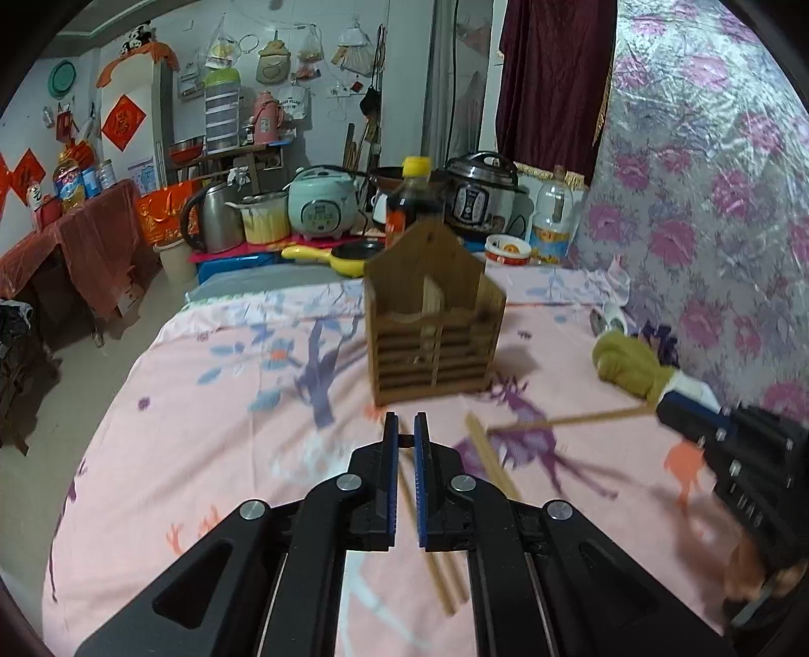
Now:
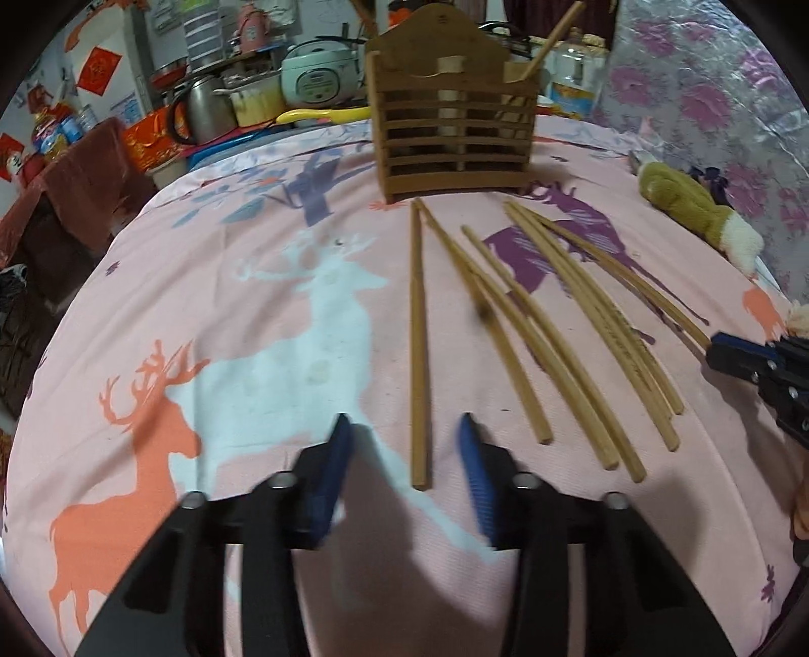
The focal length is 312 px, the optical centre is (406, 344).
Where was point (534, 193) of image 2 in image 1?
[492, 391]
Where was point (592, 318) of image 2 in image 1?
hidden
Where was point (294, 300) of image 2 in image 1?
hidden
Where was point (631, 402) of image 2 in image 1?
hidden
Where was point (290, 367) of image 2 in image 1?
hidden
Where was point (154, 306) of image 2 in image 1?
[202, 474]
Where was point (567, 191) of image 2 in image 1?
[520, 385]
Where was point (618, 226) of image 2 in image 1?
[555, 419]
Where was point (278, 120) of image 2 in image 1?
[283, 253]
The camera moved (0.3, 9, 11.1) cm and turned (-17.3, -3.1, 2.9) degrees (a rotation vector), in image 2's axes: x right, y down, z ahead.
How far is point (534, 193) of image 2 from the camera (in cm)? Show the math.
In image 1: (492, 391)
Lens distortion: too large to triangulate
Estimated depth ≈ 26.4 cm
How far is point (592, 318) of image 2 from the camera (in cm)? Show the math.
In image 1: hidden, so can't triangulate
Estimated depth ≈ 16.0 cm
